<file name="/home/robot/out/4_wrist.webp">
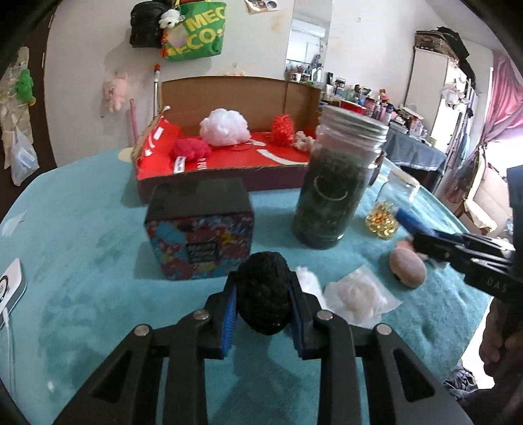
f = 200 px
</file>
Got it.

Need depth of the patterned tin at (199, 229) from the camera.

approximately 11.9 centimeters

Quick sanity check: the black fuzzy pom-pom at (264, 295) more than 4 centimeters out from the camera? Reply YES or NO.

YES

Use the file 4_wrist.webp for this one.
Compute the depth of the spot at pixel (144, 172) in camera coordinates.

approximately 19.6 centimeters

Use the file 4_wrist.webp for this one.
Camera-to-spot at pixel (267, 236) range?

approximately 19.9 centimeters

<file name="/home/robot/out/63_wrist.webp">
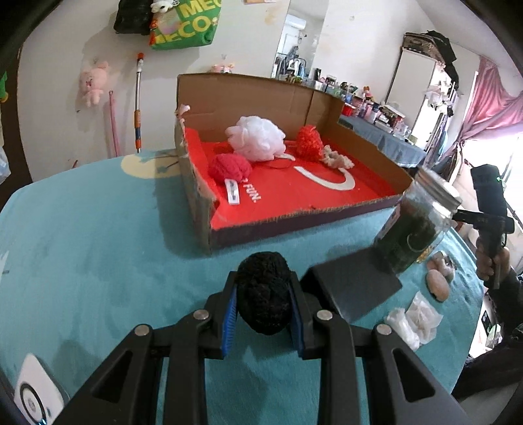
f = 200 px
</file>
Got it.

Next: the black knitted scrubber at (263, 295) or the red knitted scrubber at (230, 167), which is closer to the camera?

the black knitted scrubber

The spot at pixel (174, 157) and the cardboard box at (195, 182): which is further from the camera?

the spot at pixel (174, 157)

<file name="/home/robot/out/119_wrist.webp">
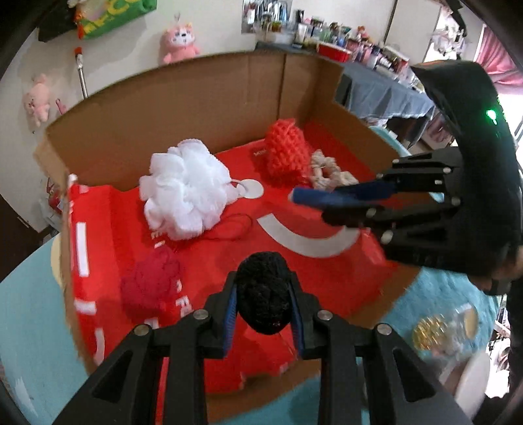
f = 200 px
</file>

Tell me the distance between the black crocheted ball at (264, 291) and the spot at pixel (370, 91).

approximately 84.6 centimeters

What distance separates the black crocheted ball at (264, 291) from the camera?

approximately 9.8 centimeters

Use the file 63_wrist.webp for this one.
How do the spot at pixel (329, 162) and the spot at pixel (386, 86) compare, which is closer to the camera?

the spot at pixel (329, 162)

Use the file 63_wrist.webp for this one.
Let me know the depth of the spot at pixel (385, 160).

approximately 32.9 centimeters

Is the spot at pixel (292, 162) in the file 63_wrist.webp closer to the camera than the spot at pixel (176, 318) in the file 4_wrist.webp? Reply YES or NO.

NO

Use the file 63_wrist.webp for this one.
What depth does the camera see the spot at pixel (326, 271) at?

approximately 11.0 centimeters

